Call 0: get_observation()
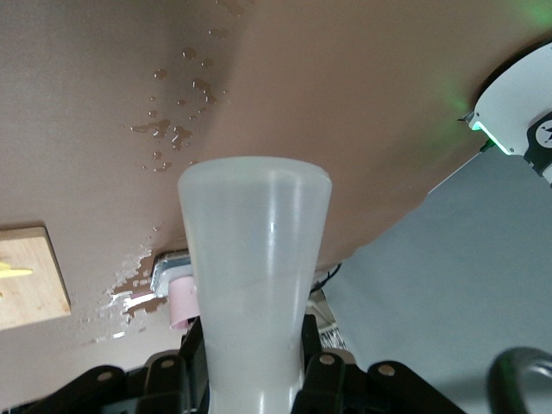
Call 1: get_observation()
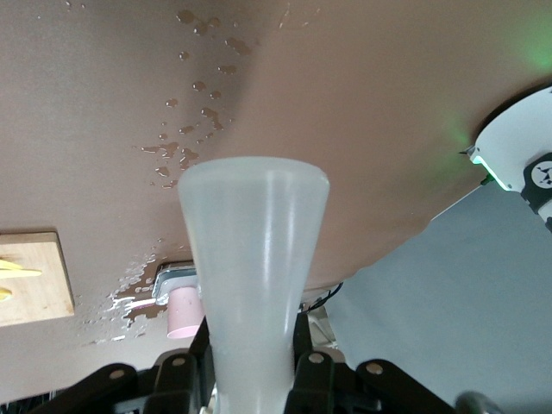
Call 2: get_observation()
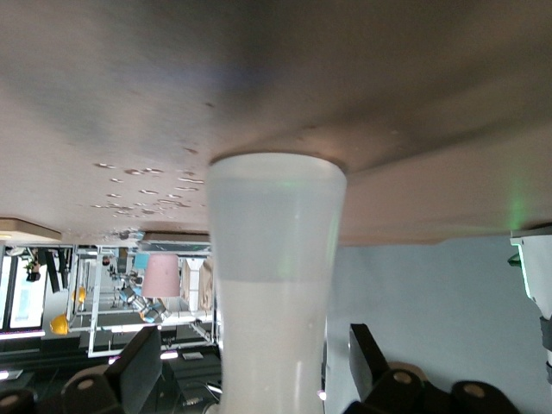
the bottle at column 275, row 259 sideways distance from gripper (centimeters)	1.0 right
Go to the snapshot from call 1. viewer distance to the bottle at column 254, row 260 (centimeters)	11.8
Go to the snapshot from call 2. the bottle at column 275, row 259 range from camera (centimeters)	13.9
